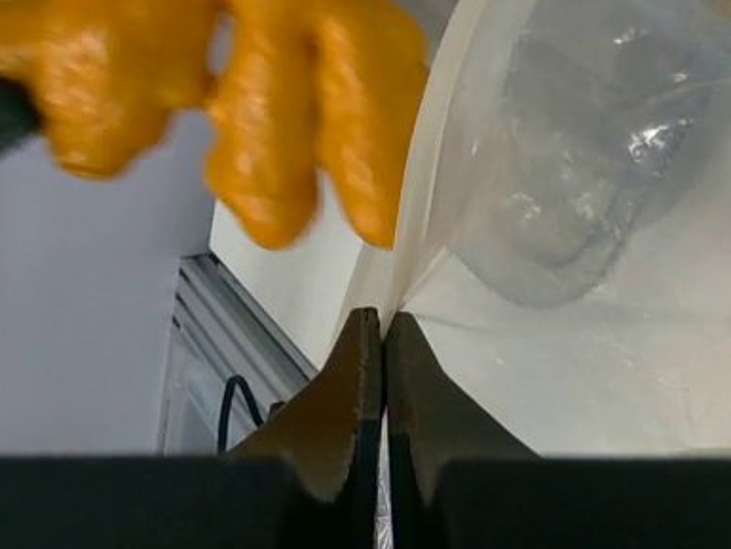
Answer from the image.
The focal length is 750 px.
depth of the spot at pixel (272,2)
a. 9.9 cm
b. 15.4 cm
b.

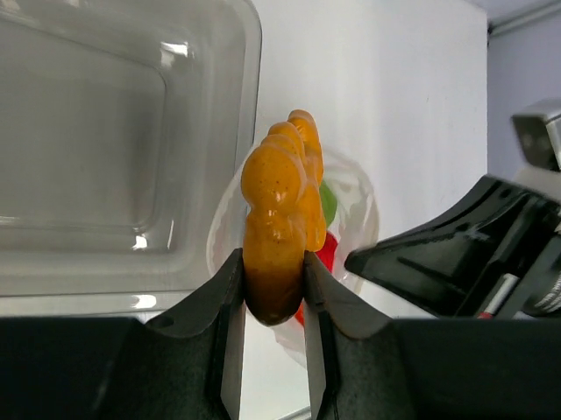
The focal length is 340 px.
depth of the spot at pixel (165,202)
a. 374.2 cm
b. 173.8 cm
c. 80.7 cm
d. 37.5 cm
d.

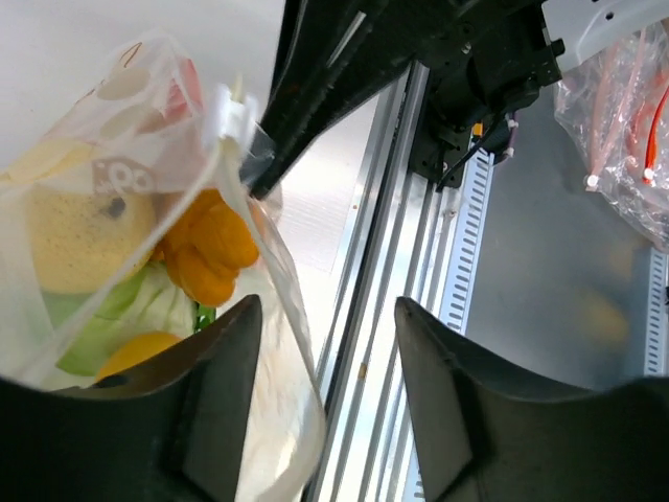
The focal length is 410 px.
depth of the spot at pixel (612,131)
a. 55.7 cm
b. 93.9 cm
a.

